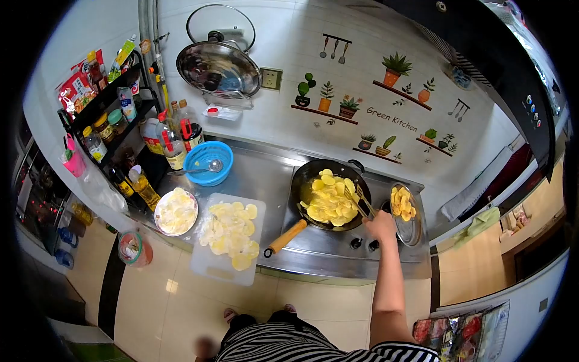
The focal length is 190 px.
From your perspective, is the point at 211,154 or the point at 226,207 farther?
the point at 211,154

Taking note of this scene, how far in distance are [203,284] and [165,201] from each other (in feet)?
2.669

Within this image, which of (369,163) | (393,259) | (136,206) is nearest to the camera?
(393,259)

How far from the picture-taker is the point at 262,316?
1.085 meters

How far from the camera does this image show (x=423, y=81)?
0.484 m

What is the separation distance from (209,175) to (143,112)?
43.8 centimetres

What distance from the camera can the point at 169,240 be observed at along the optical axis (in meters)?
1.112

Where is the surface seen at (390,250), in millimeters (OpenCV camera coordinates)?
(236, 168, 394)

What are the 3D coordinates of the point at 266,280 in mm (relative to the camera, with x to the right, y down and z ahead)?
(-222, 761, 1286)

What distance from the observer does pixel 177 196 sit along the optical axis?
654mm

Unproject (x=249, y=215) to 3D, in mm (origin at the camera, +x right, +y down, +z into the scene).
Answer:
(-174, 126, 690)

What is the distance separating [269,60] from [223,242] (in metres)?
0.664

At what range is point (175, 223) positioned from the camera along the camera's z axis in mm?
590

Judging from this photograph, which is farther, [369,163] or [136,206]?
[369,163]

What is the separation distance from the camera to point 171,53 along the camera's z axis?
556mm

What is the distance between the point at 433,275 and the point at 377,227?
1.734 m

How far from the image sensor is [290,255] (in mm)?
641

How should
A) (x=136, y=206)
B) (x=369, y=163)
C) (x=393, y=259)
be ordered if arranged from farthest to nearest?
(x=369, y=163), (x=136, y=206), (x=393, y=259)

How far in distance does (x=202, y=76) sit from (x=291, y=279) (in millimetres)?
1380

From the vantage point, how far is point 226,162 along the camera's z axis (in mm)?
765

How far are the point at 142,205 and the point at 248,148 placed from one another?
59.7cm

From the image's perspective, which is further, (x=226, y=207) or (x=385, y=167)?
(x=385, y=167)

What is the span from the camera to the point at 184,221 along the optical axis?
598 millimetres
